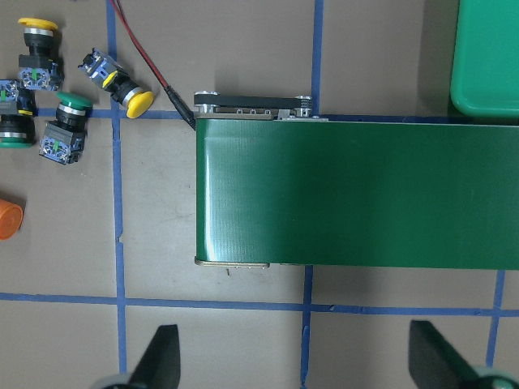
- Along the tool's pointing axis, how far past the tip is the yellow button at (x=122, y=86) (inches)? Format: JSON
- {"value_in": 10.7}
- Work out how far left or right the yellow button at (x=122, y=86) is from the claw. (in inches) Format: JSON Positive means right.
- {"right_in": -6.6}
